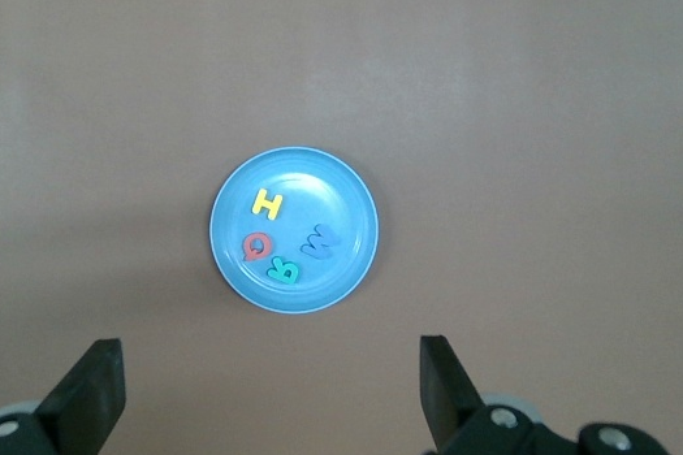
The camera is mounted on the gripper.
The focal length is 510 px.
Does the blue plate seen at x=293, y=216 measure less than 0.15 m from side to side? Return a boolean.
False
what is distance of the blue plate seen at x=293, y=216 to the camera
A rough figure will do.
61 cm
